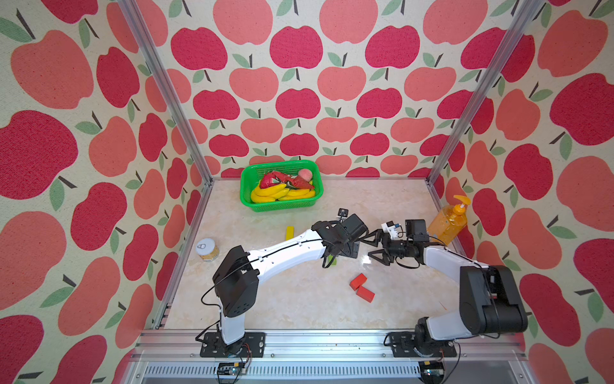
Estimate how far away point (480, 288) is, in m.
0.459
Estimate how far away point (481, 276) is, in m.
0.468
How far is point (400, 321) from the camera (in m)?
0.808
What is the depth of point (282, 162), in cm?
119.2
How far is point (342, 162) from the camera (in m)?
1.196
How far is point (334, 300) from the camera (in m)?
0.849
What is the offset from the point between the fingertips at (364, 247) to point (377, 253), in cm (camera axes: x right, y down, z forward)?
5.4, 2.7, 1.3
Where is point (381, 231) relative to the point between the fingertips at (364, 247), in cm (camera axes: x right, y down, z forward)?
4.3, -6.9, -6.6
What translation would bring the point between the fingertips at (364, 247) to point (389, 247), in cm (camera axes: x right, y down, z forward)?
6.8, -1.3, -8.0
